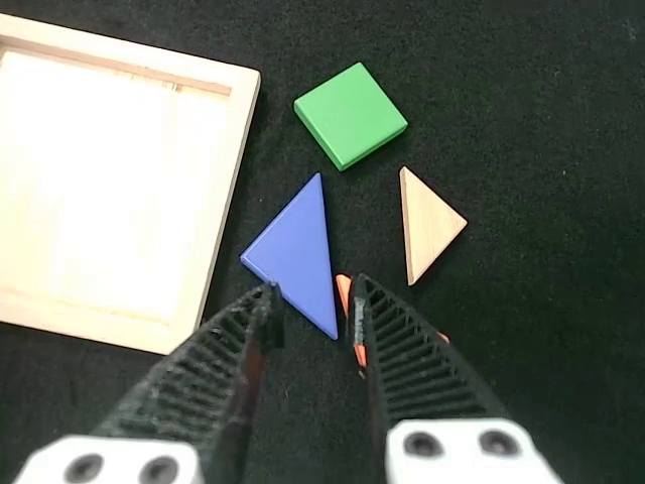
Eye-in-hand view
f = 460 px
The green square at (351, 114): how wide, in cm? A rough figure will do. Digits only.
4
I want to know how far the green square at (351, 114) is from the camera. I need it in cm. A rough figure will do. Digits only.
19
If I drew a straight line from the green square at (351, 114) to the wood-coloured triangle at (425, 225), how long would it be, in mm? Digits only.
56
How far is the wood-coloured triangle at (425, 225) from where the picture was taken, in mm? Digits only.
186
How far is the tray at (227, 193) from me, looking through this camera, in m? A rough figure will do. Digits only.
0.18
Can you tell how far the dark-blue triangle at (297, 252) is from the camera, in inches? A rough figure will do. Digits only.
7
